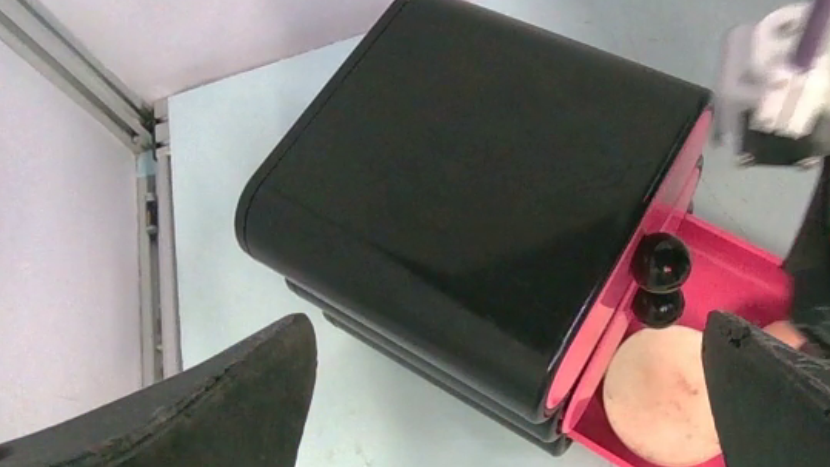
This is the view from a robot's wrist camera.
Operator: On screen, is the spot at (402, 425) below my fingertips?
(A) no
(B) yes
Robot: (B)
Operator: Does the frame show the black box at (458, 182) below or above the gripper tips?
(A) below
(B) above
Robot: (B)
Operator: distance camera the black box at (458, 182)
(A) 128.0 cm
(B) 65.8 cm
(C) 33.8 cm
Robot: (C)
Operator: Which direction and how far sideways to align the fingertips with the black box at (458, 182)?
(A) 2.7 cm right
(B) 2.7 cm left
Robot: (B)
